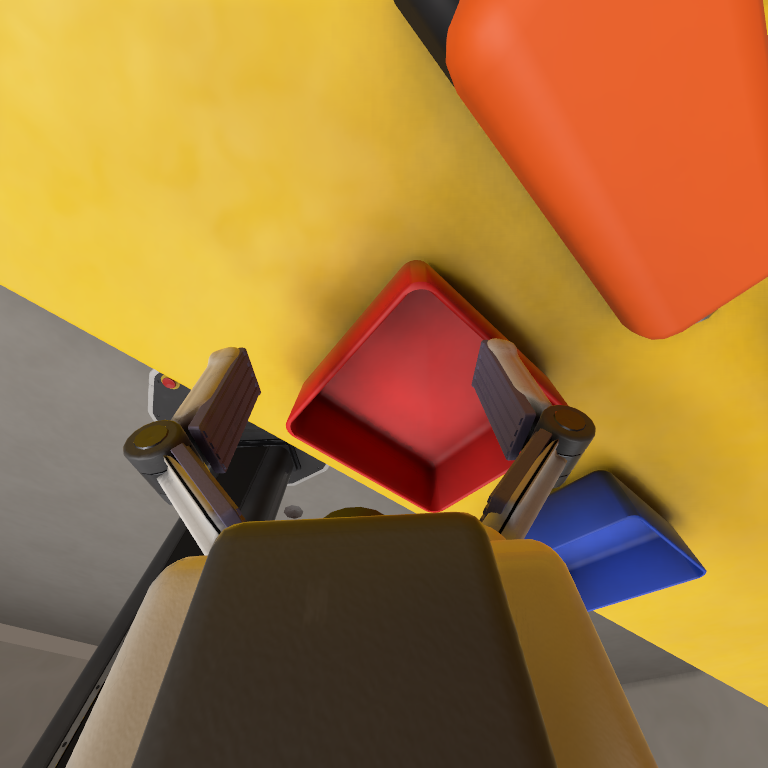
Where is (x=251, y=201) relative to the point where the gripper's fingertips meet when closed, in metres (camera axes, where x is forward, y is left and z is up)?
(0.021, 0.059, 0.084)

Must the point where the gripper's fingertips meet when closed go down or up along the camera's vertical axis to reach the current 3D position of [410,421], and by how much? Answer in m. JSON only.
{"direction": "down", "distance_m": 0.036}

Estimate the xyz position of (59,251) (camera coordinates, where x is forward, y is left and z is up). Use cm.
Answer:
(17.4, 18.2, 7.4)

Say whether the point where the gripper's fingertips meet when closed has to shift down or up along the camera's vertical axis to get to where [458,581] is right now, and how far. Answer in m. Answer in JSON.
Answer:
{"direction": "down", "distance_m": 0.027}

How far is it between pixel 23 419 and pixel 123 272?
5.715 ft

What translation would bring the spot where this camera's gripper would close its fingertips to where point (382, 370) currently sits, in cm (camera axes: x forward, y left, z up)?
(7.2, -0.7, 0.1)

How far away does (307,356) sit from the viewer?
0.679ft

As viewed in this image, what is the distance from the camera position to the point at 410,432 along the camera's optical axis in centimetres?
23.9

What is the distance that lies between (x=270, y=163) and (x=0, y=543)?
3.043m

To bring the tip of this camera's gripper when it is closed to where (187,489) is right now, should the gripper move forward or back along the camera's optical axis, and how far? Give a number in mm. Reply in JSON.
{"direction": "back", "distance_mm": 59}

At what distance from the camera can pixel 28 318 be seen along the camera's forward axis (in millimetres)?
1017

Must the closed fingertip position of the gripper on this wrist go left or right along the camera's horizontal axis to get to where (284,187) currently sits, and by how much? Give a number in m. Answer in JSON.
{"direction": "left", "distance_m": 0.041}

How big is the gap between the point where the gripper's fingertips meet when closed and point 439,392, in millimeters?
94

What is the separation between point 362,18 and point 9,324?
1.538 meters

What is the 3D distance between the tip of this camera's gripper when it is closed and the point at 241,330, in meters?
0.107

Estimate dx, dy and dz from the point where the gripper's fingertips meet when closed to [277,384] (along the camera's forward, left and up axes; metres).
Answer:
(0.085, 0.068, -0.008)

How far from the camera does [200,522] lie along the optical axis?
0.253 feet

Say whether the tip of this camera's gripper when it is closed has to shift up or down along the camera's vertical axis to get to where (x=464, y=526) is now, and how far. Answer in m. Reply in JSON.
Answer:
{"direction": "down", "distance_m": 0.024}

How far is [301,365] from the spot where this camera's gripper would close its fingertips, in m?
0.090

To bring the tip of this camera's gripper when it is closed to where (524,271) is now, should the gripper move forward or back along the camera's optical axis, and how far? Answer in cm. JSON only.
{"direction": "forward", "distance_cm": 3.6}
